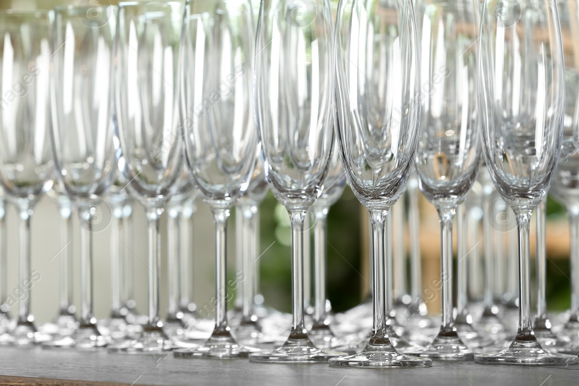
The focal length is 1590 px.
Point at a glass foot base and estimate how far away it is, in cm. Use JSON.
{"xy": [527, 355], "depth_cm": 91.4}
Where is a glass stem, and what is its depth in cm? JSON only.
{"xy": [378, 275], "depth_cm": 90.5}
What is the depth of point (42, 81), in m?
1.05
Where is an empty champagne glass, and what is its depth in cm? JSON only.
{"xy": [378, 128], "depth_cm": 89.5}
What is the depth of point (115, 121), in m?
0.99
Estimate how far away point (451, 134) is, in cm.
95.4
